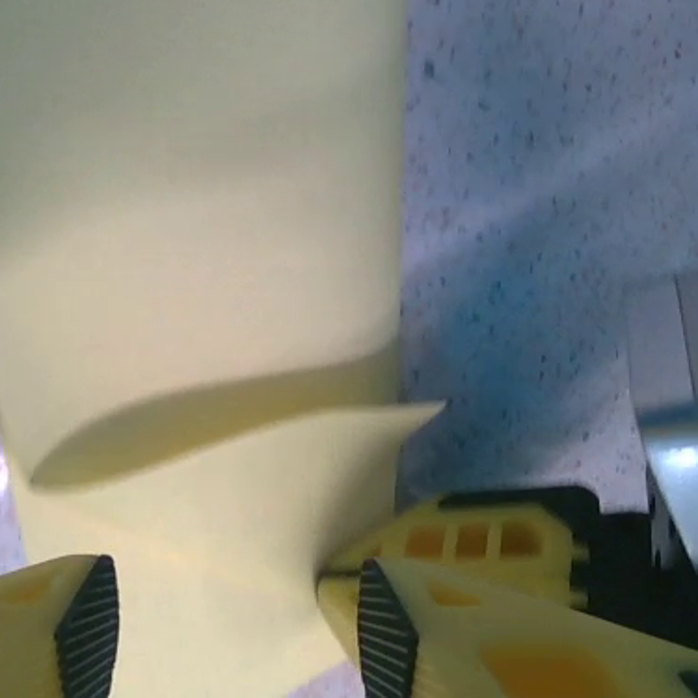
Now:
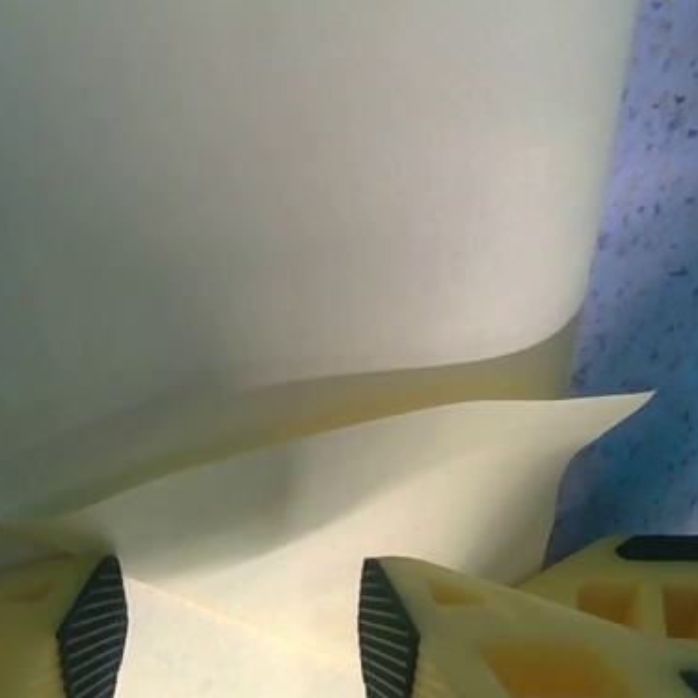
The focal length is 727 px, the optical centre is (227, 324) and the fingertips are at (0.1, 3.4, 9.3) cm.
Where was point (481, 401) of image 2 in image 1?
[346, 406]
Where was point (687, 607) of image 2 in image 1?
[474, 539]
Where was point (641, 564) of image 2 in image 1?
[450, 512]
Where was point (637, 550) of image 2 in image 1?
[450, 502]
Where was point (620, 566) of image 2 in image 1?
[438, 515]
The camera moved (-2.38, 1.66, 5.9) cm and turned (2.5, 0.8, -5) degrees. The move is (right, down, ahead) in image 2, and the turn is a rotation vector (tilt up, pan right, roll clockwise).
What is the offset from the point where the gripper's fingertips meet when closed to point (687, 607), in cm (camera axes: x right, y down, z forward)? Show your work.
Match in image 1: (474, 539)
Lens distortion: small
Corrected for the turn = (474, 539) rotated by (-2.5, -0.8, 5) degrees = (445, 594)
Disparity in x = 445 − 687 = -242 px
Pixels from centre = 445 − 227 = 218 px
Depth = (focal length × move right − pixels from centre × move ahead) ÷ disparity = (727 × (-2.38) − 218 × 5.9) ÷ (-242) = (-1730.26 − 1286.2) ÷ (-242) = -3016.46 ÷ (-242) = 12.5 cm
Right of the camera = (x − centre x) × depth ÷ focal length = (687 − 227) × 12.5 ÷ 727 = 7.9 cm
Down from the camera = (y − centre y) × depth ÷ focal length = (607 − 324) × 12.5 ÷ 727 = 4.9 cm
From the fingertips = (right, down, depth) − fingertips = (7.9, 4.9, 12.5) − (0.1, 3.4, 9.3) = (7.8, 1.5, 3.2) cm
Between the fingers? no
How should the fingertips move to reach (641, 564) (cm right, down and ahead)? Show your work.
Match in image 1: (450, 512)
Lens distortion: small
Corrected for the turn = (450, 512) rotated by (-2.5, -0.8, 5) degrees = (423, 564)
Disparity in x = 423 − 641 = -218 px
Pixels from centre = 423 − 227 = 196 px
Depth = (focal length × move right − pixels from centre × move ahead) ÷ disparity = (727 × (-2.38) − 196 × 5.9) ÷ (-218) = (-1730.26 − 1156.4) ÷ (-218) = -2886.66 ÷ (-218) = 13.2 cm
Right of the camera ≈ 7.6 cm
Down from the camera ≈ 4.5 cm
From the fingertips = (right, down, depth) − fingertips = (7.6, 4.5, 13.2) − (0.1, 3.4, 9.3) = (7.5, 1.1, 3.9) cm
Between the fingers? no
